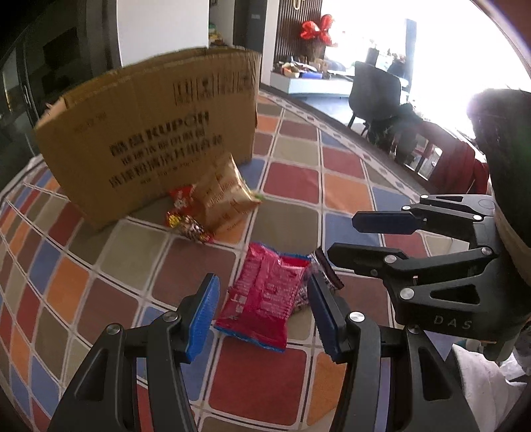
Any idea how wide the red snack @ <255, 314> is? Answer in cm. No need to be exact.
roughly 5 centimetres
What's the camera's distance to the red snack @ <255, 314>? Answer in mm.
roughly 137 millimetres
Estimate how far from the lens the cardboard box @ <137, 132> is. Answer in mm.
roughly 144 millimetres
